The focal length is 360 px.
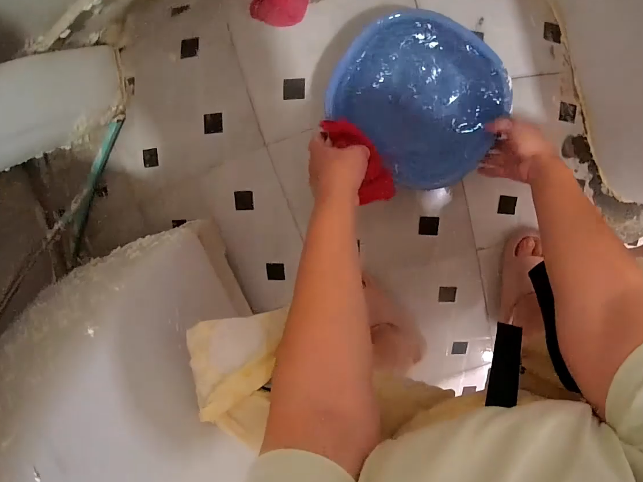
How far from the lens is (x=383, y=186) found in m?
0.447

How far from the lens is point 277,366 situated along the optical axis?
289mm

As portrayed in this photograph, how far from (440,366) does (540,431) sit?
0.574 meters

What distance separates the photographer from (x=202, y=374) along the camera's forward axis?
30.6cm

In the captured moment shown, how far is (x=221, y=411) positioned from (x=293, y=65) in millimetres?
502

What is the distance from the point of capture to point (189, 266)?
0.469 meters

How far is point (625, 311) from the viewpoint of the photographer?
201 millimetres

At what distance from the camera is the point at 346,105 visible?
0.474 meters

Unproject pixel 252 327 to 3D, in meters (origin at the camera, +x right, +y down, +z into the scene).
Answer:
(-0.067, 0.078, 0.323)

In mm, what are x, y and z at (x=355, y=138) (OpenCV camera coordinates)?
(37, -122, 409)

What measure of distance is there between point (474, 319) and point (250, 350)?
53.6 cm

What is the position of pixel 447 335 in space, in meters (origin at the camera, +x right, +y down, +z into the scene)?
(0.262, 0.198, 0.692)

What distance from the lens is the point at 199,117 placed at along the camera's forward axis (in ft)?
1.912

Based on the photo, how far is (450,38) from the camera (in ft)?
1.341

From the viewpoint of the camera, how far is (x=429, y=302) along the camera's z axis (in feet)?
2.173
